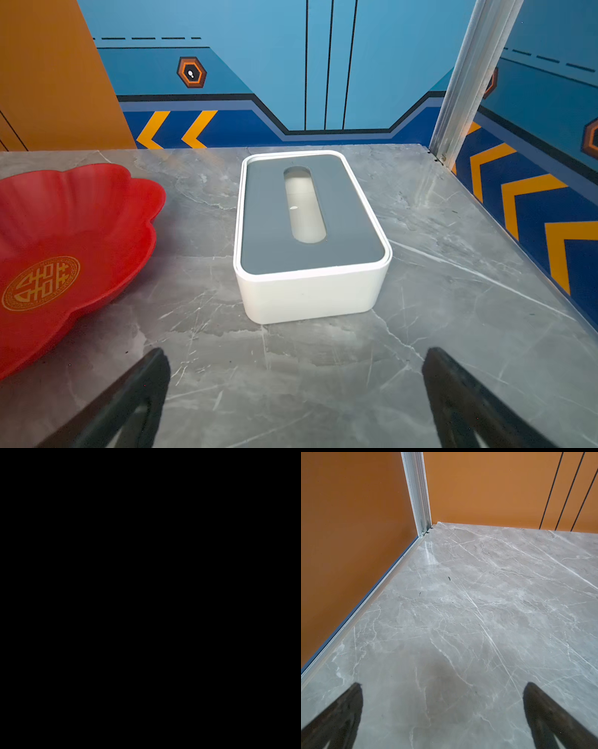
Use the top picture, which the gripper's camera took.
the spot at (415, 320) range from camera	223 millimetres
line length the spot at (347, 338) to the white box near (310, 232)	88 millimetres
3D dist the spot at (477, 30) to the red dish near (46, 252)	631 millimetres
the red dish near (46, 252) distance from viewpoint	272 millimetres
